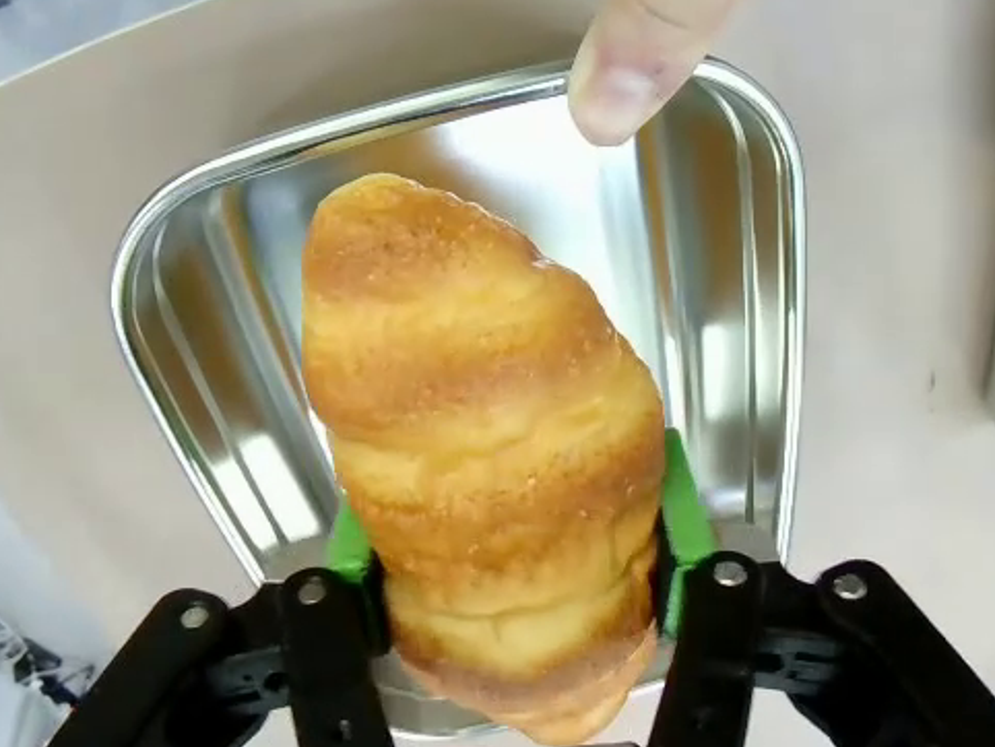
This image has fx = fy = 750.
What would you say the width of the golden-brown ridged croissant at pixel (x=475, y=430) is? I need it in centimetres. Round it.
5 centimetres
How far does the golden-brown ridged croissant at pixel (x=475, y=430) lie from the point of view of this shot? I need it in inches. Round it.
4 inches
